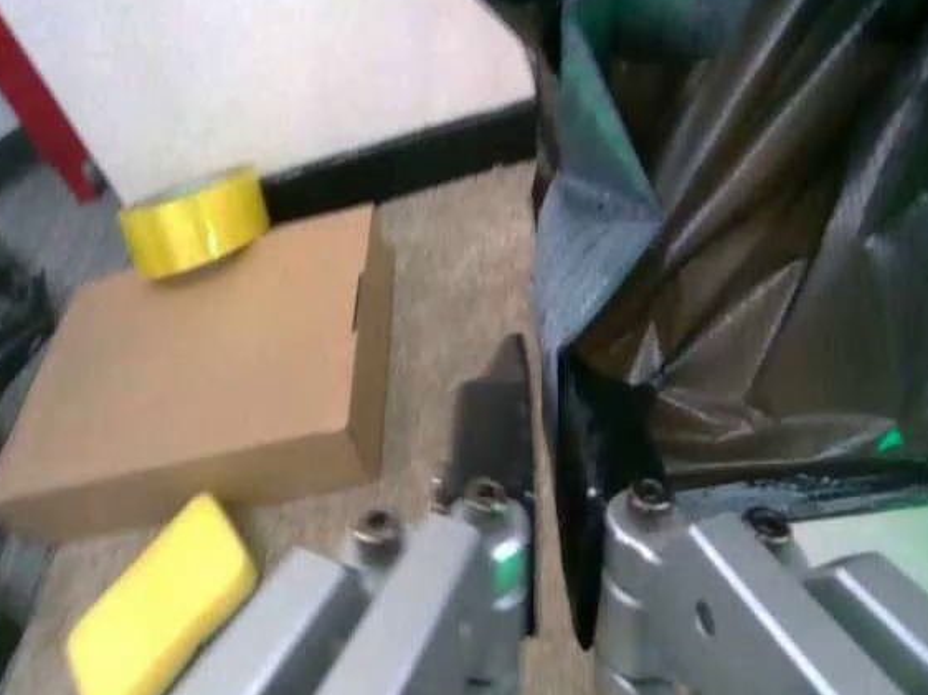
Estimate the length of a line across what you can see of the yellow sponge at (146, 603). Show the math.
Physical size ≈ 6.8 cm
Edge pixels: (118, 579), (197, 647)
Size in the image = √((197 - 118)² + (647 - 579)²) = 104 px
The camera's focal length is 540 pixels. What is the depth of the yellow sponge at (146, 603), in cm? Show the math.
Depth = focal length × physical size / size in the image = 540 × 6.8 / 104 = 35.3 cm
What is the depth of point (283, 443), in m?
0.368
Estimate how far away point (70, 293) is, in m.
0.612
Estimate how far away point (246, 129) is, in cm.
52.2
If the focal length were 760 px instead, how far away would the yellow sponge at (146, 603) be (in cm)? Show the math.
Depth = focal length × physical size / size in the image = 760 × 6.8 / 104 = 49.7 cm
